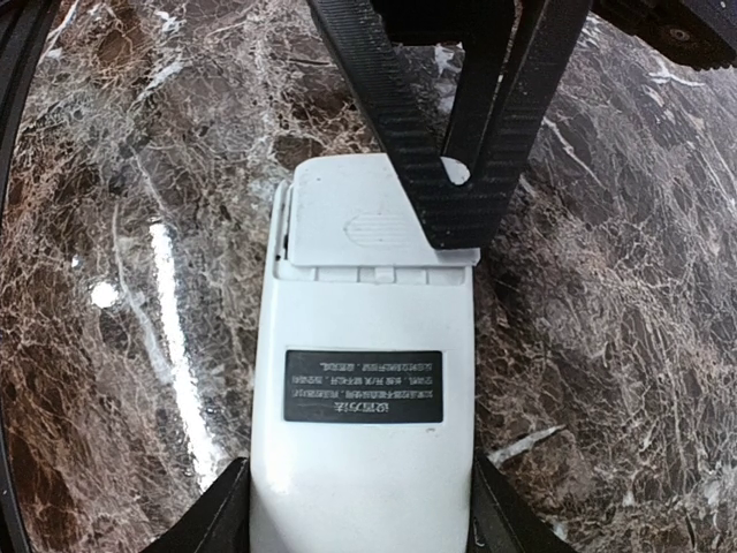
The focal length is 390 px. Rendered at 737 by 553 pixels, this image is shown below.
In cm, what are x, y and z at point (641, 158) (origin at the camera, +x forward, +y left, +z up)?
(14.5, -13.2, 5.5)

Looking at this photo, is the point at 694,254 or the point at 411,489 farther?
the point at 694,254

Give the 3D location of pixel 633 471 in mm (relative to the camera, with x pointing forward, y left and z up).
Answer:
(100, -94, -66)

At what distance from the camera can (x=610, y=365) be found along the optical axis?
11.2cm

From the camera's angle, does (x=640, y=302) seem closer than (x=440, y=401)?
No

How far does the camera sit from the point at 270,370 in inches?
3.52

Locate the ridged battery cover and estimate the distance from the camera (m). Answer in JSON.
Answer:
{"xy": [369, 219], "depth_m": 0.099}

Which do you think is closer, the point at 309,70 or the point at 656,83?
the point at 309,70

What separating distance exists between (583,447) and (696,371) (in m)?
0.065

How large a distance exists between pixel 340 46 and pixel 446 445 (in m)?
0.087

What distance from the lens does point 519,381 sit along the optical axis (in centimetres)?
11.0

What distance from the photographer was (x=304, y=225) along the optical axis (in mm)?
99

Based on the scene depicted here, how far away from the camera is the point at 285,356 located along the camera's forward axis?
90 mm

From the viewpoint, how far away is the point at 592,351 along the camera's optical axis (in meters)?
0.114

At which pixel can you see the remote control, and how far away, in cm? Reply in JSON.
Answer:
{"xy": [363, 403], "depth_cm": 8.7}

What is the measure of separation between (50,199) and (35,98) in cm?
7.7

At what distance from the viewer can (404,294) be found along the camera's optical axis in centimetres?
9.5

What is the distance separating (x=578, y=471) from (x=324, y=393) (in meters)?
0.086

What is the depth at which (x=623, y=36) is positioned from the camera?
184mm
